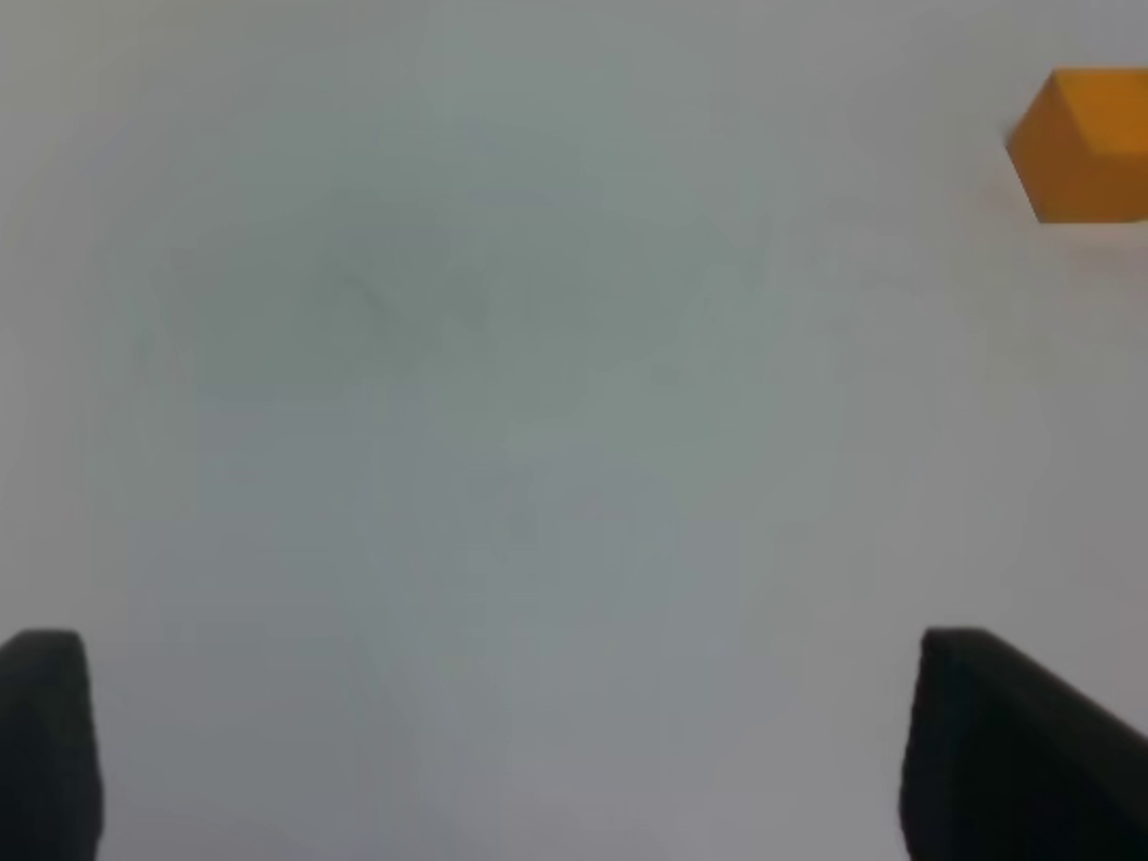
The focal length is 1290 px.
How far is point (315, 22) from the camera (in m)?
0.478
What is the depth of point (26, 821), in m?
0.104
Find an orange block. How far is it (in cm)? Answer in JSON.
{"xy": [1083, 145], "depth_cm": 43.4}
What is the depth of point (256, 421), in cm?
37.1
